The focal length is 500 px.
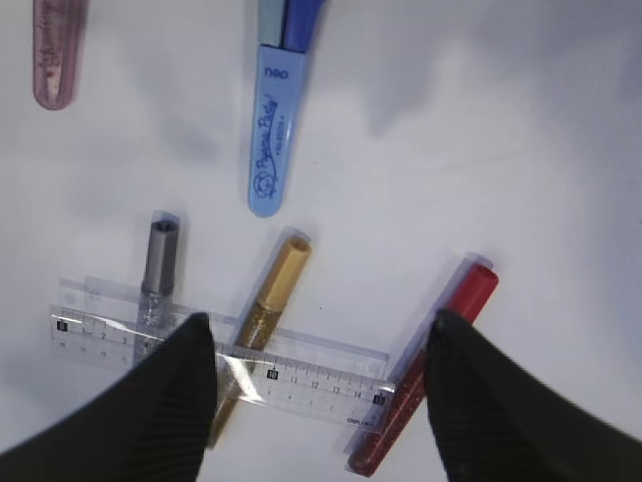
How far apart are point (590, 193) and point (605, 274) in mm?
38

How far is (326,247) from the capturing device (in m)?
0.219

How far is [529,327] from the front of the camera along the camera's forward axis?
8.83 inches

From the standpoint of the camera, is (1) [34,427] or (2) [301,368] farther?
(1) [34,427]

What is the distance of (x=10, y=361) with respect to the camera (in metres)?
0.273

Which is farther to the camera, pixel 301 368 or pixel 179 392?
pixel 301 368

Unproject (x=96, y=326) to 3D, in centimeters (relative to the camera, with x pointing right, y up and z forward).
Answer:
(-10.7, -4.1, 24.3)

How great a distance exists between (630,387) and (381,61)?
0.184 meters

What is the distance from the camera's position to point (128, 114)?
0.667 ft

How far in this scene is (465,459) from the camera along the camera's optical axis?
0.096 m

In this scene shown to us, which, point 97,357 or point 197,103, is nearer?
point 197,103

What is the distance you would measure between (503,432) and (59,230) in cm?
21.7

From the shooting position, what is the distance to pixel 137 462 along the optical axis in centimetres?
7.3

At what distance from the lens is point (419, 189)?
202 mm

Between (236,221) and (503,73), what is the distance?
122mm

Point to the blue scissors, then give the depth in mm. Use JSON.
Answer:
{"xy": [274, 148], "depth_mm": 195}

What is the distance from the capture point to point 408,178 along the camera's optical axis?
0.659 ft

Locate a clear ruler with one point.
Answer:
(300, 371)

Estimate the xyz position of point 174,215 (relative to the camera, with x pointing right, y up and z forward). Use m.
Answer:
(-0.065, 0.011, 0.222)
